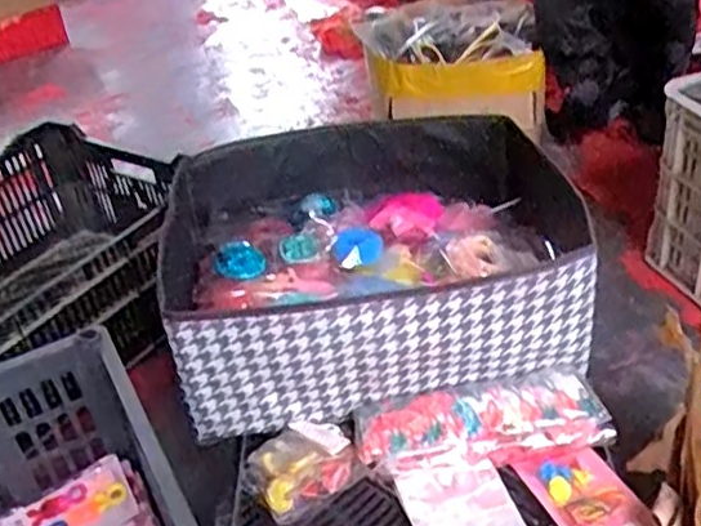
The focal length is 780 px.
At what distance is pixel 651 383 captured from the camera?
1.092 metres

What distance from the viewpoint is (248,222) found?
93.8cm

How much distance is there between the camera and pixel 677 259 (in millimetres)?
1215

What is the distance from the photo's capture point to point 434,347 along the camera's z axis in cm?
73.0

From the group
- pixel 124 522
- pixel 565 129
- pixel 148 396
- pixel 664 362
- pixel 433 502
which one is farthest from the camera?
pixel 565 129

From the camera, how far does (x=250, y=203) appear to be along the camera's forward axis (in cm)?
94.2

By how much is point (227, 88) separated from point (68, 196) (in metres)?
0.752

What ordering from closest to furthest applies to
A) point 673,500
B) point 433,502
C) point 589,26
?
point 673,500
point 433,502
point 589,26

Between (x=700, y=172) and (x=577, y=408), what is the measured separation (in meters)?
0.547

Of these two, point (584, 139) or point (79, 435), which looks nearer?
point (79, 435)

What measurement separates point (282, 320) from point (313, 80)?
1.450 metres

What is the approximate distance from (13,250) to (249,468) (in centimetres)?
103.2

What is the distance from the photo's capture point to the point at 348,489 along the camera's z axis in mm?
735

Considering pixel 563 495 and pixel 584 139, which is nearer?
pixel 563 495

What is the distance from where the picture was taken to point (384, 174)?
0.999 meters

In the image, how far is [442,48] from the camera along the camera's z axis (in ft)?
4.701

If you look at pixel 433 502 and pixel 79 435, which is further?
pixel 79 435

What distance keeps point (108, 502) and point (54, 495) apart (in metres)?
0.070

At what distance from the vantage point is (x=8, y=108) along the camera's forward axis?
2634 mm

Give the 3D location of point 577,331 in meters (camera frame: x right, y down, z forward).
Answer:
(0.222, 0.067, 0.760)

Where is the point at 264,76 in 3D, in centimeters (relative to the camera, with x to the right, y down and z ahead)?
(-23.5, -51.1, 215.8)

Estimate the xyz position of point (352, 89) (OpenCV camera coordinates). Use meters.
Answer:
(0.005, -0.447, 2.021)

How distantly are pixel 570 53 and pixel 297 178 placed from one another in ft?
2.223
